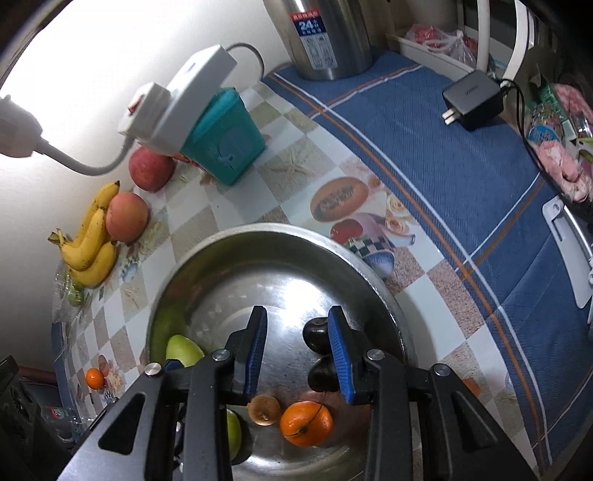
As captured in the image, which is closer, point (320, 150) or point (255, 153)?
point (320, 150)

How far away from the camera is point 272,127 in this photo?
0.825 ft

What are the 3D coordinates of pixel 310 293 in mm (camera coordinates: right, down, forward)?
(12, 30, 175)

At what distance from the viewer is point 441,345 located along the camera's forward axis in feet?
0.424

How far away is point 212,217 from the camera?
0.236m

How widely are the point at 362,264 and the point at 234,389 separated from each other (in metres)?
0.102

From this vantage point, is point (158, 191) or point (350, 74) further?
point (158, 191)

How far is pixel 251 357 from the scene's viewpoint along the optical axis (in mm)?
80

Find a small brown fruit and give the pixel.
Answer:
(264, 409)

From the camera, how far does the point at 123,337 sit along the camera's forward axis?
239 millimetres

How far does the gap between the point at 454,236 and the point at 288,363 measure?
0.166 m

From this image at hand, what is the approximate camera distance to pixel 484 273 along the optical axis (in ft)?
0.429

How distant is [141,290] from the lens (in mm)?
247

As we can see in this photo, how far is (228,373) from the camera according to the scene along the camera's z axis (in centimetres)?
7.3

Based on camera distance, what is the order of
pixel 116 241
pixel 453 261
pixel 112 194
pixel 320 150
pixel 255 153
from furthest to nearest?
pixel 116 241
pixel 112 194
pixel 255 153
pixel 320 150
pixel 453 261

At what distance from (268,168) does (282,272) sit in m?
0.117

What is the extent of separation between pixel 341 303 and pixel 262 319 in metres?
0.074

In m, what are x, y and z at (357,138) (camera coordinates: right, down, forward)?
(0.063, -0.118, 0.204)
